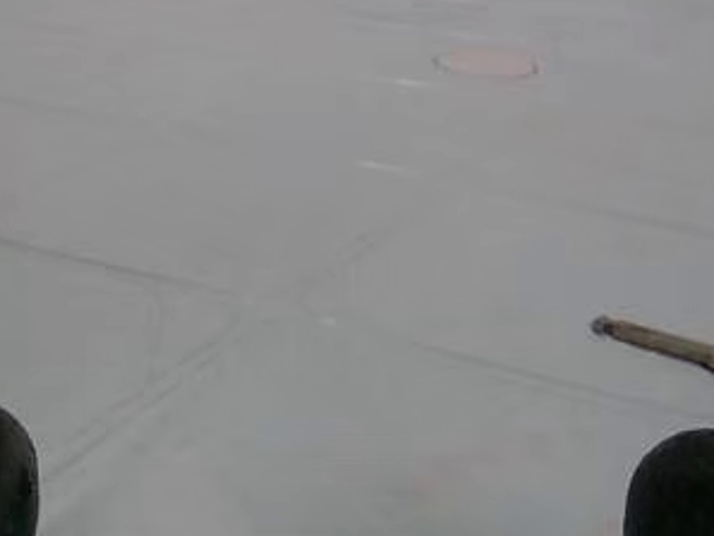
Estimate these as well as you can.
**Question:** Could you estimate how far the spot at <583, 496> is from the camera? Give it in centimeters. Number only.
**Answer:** 19.7

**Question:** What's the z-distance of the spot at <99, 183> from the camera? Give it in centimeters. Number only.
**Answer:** 32.9

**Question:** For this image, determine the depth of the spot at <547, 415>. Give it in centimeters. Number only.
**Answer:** 22.2

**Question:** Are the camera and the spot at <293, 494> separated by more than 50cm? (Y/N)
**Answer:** N.

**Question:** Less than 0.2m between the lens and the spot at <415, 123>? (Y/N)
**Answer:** N.

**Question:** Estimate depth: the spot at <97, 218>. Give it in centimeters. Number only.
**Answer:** 30.2

